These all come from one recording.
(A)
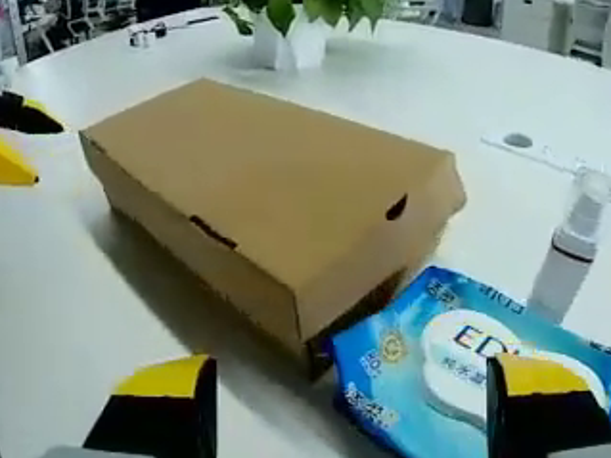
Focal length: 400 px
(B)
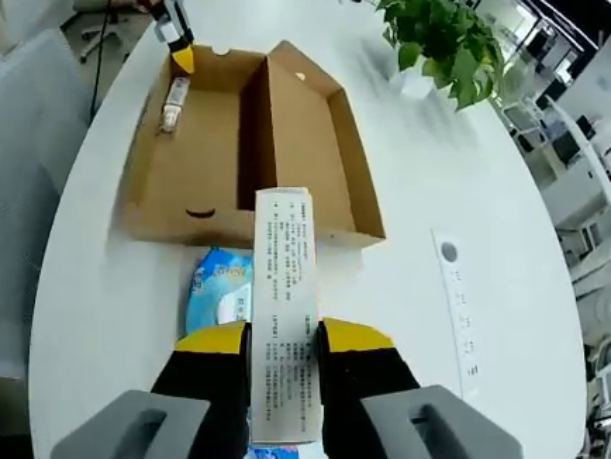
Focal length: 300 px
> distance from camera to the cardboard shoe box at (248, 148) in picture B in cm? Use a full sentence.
The distance between the camera and the cardboard shoe box at (248, 148) in picture B comes out to 42.0 centimeters.
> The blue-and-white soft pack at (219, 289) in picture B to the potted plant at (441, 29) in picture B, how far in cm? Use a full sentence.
Measured point to point, the blue-and-white soft pack at (219, 289) in picture B and the potted plant at (441, 29) in picture B are 63.1 centimeters apart.
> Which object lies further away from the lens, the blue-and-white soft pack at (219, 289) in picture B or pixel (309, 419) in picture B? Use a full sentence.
Measured from the camera, the farther of the blue-and-white soft pack at (219, 289) in picture B and pixel (309, 419) in picture B is the blue-and-white soft pack at (219, 289) in picture B.
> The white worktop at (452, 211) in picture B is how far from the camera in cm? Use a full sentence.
From the lens, the white worktop at (452, 211) in picture B is about 52.6 centimeters away.
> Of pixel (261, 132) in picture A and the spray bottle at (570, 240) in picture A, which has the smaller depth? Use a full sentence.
Measured from the camera, the closer of pixel (261, 132) in picture A and the spray bottle at (570, 240) in picture A is the spray bottle at (570, 240) in picture A.
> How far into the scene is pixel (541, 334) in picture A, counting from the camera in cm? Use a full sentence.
Along the camera's viewing axis, pixel (541, 334) in picture A is 19.9 centimeters out.
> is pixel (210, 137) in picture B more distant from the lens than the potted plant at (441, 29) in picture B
no
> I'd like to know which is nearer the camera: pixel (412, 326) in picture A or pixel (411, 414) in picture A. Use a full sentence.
Of pixel (412, 326) in picture A and pixel (411, 414) in picture A, nearest the camera position is pixel (411, 414) in picture A.
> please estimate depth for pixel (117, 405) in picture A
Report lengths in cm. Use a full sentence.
The range from the camera to pixel (117, 405) in picture A is 8.5 centimeters.
